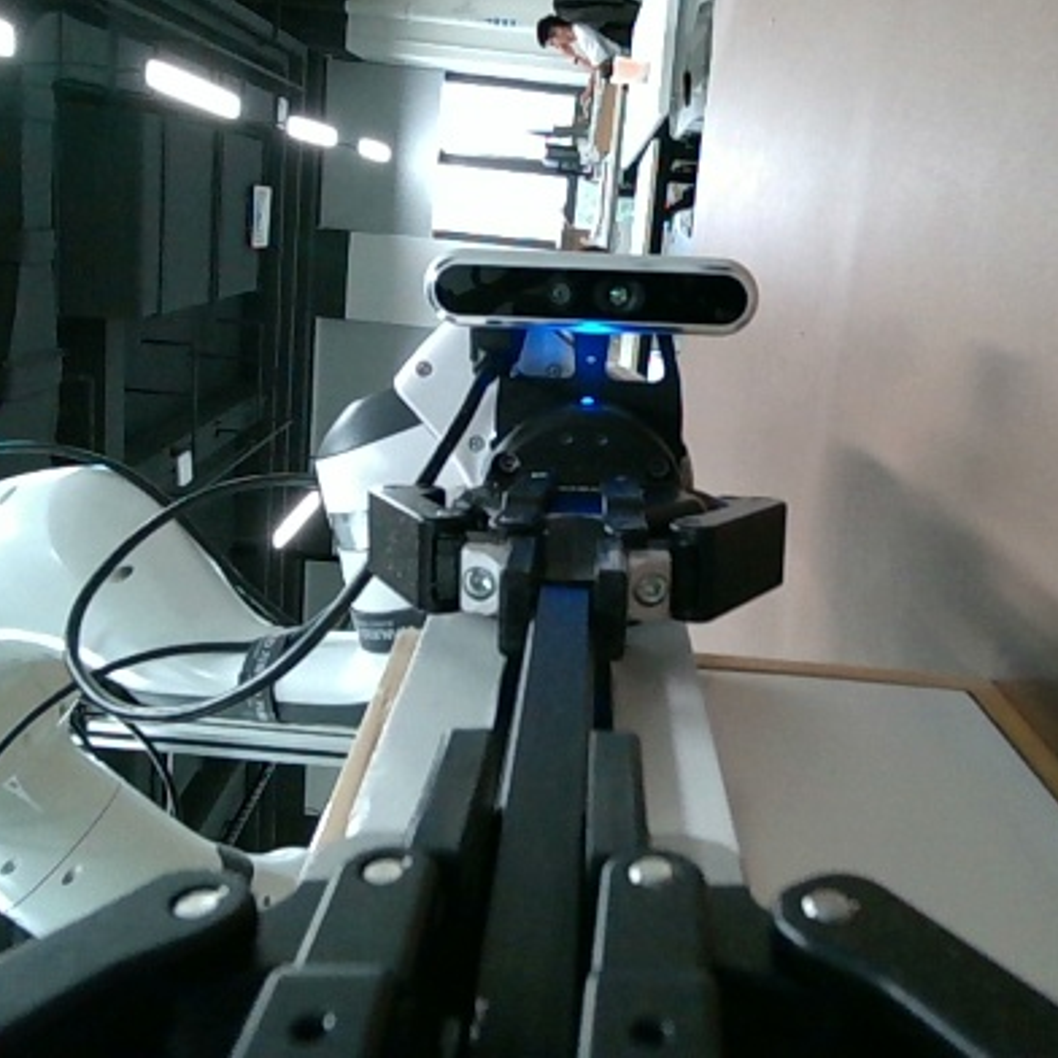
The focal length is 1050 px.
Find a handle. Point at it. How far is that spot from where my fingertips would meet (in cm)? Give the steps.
Where the fingertips would meet: pixel (548, 795), depth ≈ 16.4 cm
Handle: pixel (551, 705), depth ≈ 17.3 cm
Forward = object depth - fingertip depth = 17.3 - 16.4 = 0.9 cm
Right of the fingertips ≈ 0.0 cm
Down from the fingertips ≈ -1.2 cm
Distance = √(forward² + right² + down²) = √(0.9² + 0.0² + (-1.2)²) = 1.5 cm
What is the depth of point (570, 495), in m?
0.290
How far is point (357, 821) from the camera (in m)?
0.148
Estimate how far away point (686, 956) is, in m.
0.102
